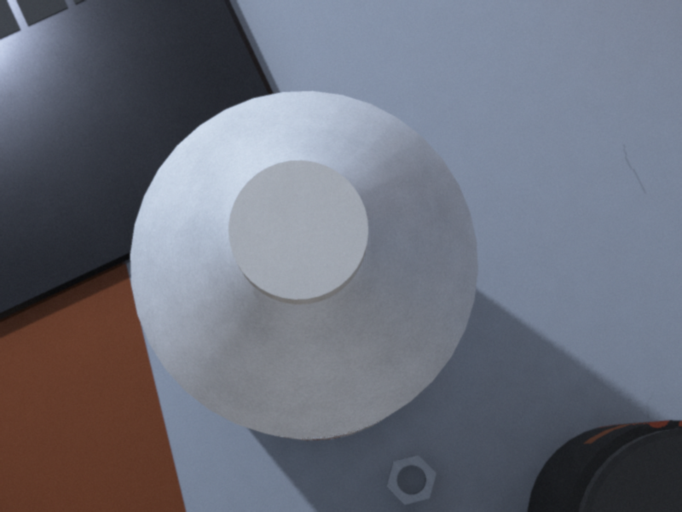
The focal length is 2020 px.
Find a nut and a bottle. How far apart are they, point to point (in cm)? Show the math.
Nut: at (426, 486), depth ≈ 72.8 cm
Bottle: at (303, 264), depth ≈ 43.2 cm
Offset in the image plane ≈ 9.0 cm
Depth offset = 72.8 - 43.2 = 29.6 cm
Straight-line distance = sqrt(offset in the image plane^2 + depth offset^2) = sqrt(9.0^2 + 29.6^2) = 30.9 cm
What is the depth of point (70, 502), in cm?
73.5
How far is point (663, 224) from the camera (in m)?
0.75
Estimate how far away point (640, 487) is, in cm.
59.2
